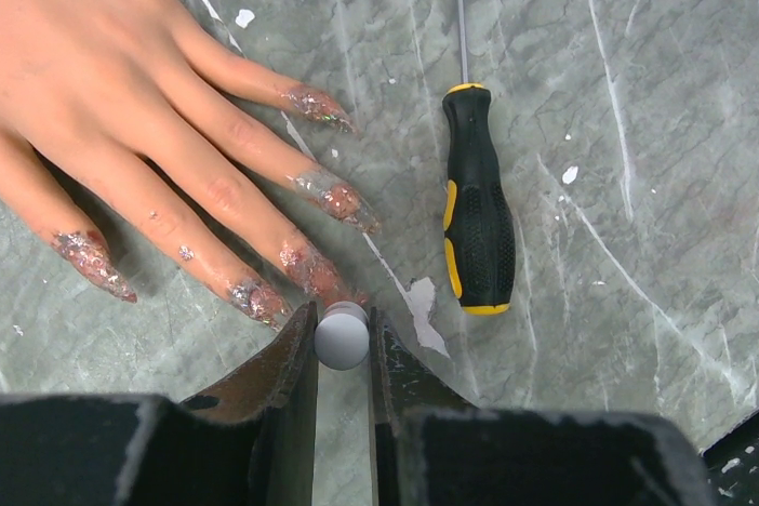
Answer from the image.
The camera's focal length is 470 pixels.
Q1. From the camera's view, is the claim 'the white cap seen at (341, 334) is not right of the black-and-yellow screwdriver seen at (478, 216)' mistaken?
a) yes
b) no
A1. b

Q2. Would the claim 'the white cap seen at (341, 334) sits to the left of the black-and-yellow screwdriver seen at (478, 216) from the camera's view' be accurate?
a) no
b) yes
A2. b

